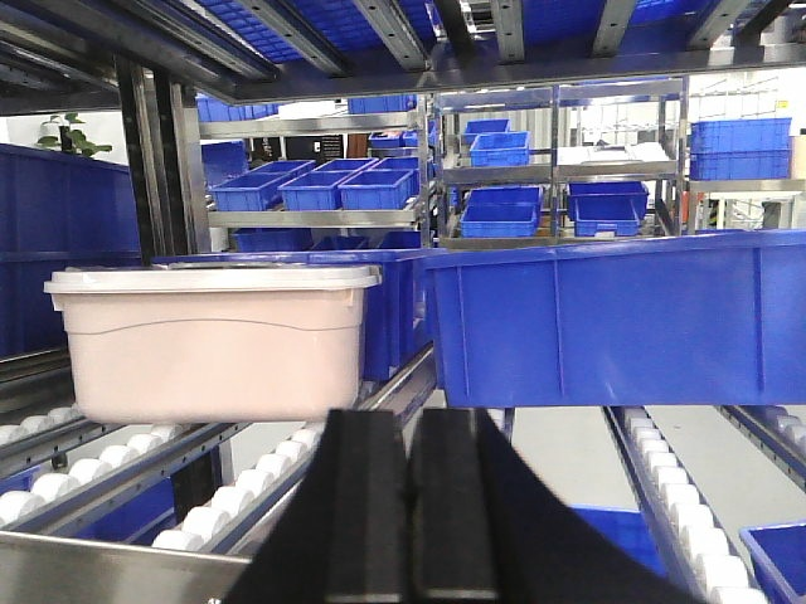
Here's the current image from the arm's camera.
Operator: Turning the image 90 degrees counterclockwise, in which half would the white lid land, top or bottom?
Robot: bottom
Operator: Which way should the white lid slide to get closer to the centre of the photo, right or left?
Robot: right
